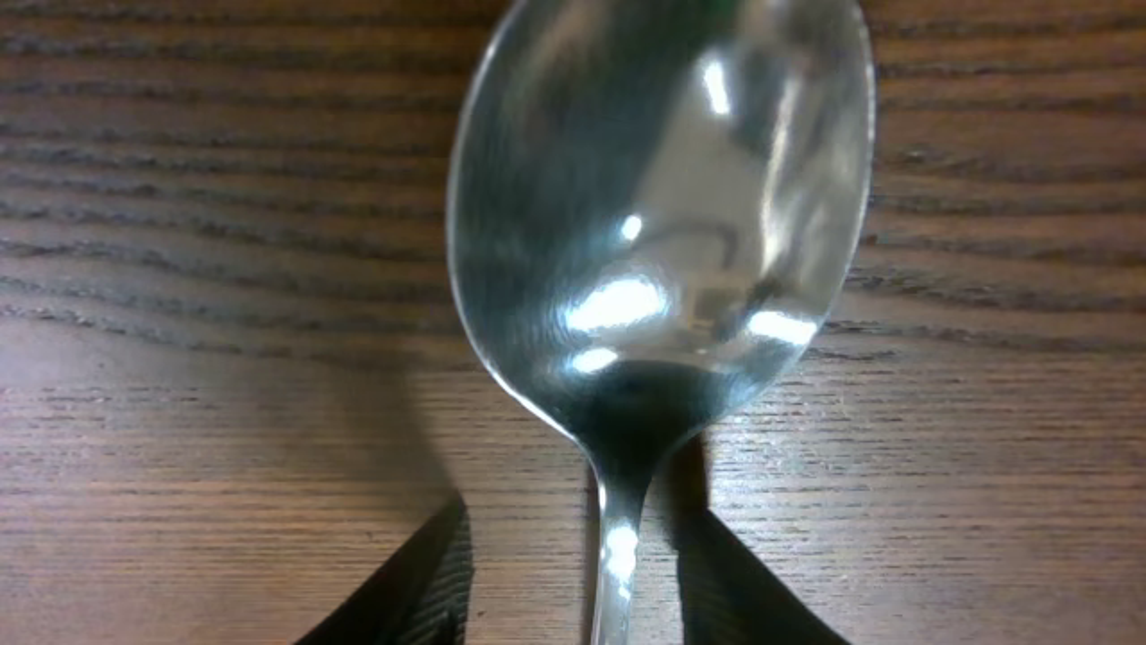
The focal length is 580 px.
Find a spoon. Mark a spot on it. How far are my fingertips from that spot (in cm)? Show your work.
Where the fingertips would meet: at (566, 533), depth ≈ 9.5 cm
Spoon: at (663, 169), depth ≈ 6.4 cm
Forward = object depth - fingertip depth = 6.4 - 9.5 = -3.1 cm
Right of the fingertips ≈ 1.1 cm
Down from the fingertips ≈ -5.1 cm
Straight-line distance = √(forward² + right² + down²) = √((-3.1)² + 1.1² + (-5.1)²) = 6.1 cm
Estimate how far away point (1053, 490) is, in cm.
9.0
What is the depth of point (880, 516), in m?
0.09
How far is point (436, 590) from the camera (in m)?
0.07
